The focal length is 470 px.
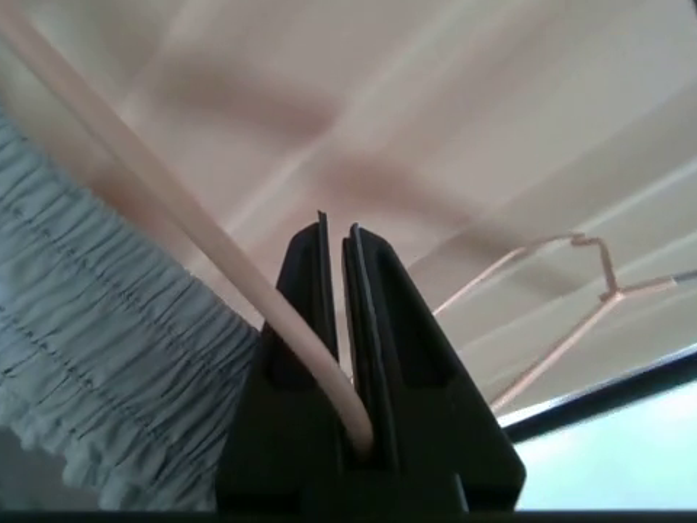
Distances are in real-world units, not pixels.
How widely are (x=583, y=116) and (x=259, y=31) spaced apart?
0.333 meters

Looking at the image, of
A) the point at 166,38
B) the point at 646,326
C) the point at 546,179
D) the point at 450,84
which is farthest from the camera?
the point at 646,326

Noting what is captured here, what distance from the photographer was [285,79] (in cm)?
34.1

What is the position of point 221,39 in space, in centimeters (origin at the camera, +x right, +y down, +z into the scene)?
(-8.3, -14.4, 30.0)

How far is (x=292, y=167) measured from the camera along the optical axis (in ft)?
1.398

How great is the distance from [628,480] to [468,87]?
36.84 inches

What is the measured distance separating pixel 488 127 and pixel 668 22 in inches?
6.02

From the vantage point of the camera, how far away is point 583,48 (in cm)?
40.0

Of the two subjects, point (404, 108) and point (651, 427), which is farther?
point (651, 427)

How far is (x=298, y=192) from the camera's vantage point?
45.7cm

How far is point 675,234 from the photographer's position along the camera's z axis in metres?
0.732

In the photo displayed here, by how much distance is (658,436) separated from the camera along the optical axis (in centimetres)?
97.2

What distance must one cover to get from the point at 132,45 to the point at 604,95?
1.339 ft

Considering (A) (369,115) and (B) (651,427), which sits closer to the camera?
(A) (369,115)

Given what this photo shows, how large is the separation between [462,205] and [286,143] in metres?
0.243

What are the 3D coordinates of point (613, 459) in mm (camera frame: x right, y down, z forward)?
(536, 403, 1006)

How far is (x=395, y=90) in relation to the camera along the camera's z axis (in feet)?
1.260

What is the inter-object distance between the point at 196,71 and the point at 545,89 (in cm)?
29.8

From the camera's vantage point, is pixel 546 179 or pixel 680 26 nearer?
pixel 680 26

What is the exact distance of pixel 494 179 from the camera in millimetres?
528

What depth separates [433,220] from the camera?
0.563 meters

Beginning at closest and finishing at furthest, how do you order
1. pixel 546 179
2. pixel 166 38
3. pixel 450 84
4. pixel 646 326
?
pixel 166 38, pixel 450 84, pixel 546 179, pixel 646 326

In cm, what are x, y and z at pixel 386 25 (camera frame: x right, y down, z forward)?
(2.6, -16.3, 32.9)
